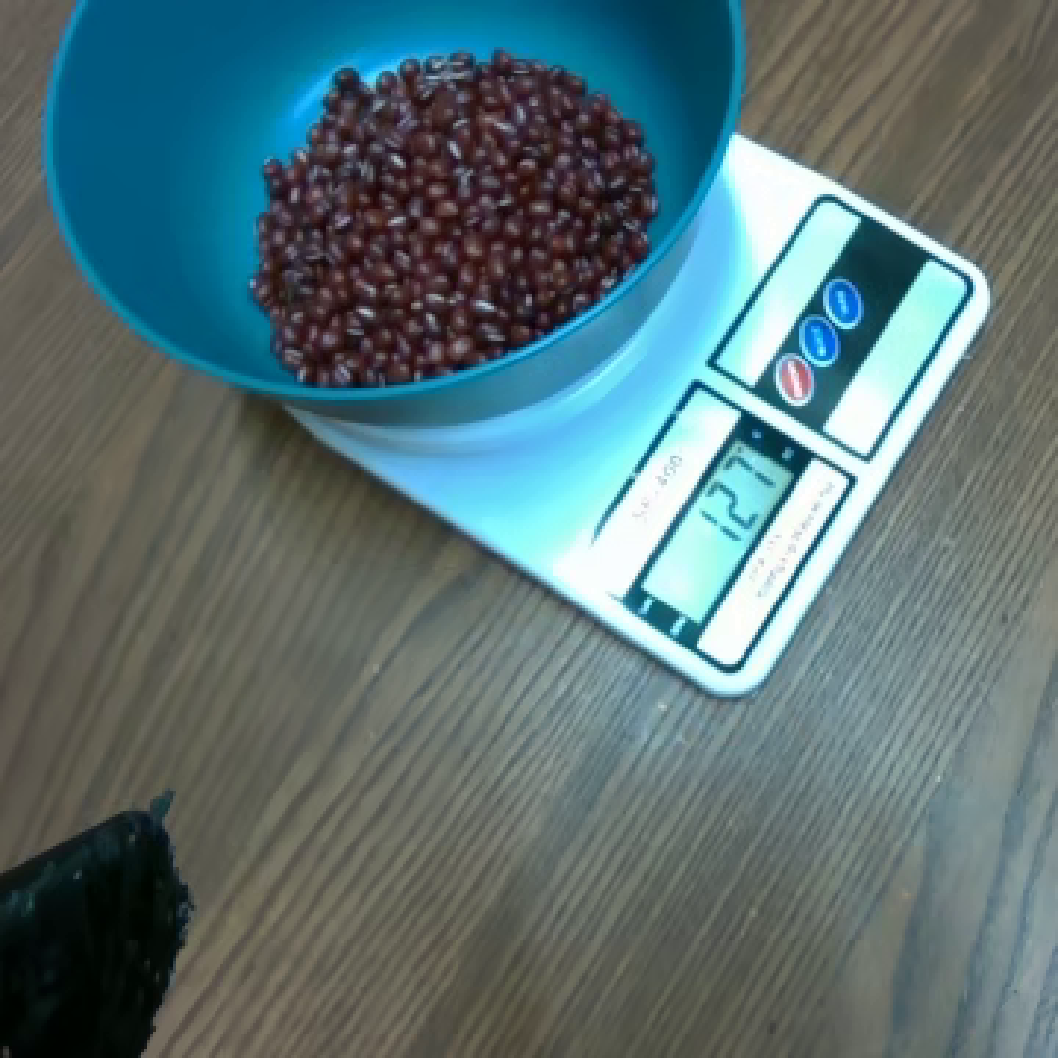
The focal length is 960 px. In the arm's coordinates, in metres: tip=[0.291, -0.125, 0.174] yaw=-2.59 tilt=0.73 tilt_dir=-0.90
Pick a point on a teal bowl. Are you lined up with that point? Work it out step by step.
Teal bowl: pixel (192, 77)
Spot straight below the gripper: (710, 825)
Error right in the picture ≈ -0.139 m
Error up in the picture ≈ 0.197 m
Picture right, in the arm's axes = (cos(yaw), sin(yaw)) = (cos(-2.59), sin(-2.59)) = (-0.852, -0.524)
Picture up, in the arm's axes = (-sin(yaw), cos(yaw)) = (0.524, -0.852)
Move = error right * picture right + error up * picture up = -0.139 * (-0.852, -0.524) + 0.197 * (0.524, -0.852) = (0.222, -0.095) m
New position = tip + move = (0.291, -0.125) + (0.222, -0.095) = (0.513, -0.220) m
Length of the move = sqrt(0.222^2 + (-0.095)^2) = 0.241 m
Lined up (within 0.02 m)? 0.241 >= 0.02, so no
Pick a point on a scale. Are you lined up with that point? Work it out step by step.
Scale: pixel (668, 489)
Spot straight below the gripper: (710, 825)
Error right in the picture ≈ -0.011 m
Error up in the picture ≈ 0.093 m
Picture right, in the arm's axes = (cos(yaw), sin(yaw)) = (cos(-2.59), sin(-2.59)) = (-0.852, -0.524)
Picture up, in the arm's axes = (-sin(yaw), cos(yaw)) = (0.524, -0.852)
Move = error right * picture right + error up * picture up = -0.011 * (-0.852, -0.524) + 0.093 * (0.524, -0.852) = (0.058, -0.073) m
New position = tip + move = (0.291, -0.125) + (0.058, -0.073) = (0.349, -0.198) m
Length of the move = sqrt(0.058^2 + (-0.073)^2) = 0.093 m
Lined up (within 0.02 m)? 0.093 >= 0.02, so no
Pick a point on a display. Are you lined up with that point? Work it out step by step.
Display: pixel (715, 533)
Spot straight below the gripper: (710, 825)
Error right in the picture ≈ 0.003 m
Error up in the picture ≈ 0.081 m
Picture right, in the arm's axes = (cos(yaw), sin(yaw)) = (cos(-2.59), sin(-2.59)) = (-0.852, -0.524)
Picture up, in the arm's axes = (-sin(yaw), cos(yaw)) = (0.524, -0.852)
Move = error right * picture right + error up * picture up = 0.003 * (-0.852, -0.524) + 0.081 * (0.524, -0.852) = (0.040, -0.071) m
New position = tip + move = (0.291, -0.125) + (0.040, -0.071) = (0.331, -0.196) m
Length of the move = sqrt(0.040^2 + (-0.071)^2) = 0.081 m
Lined up (within 0.02 m)? 0.081 >= 0.02, so no
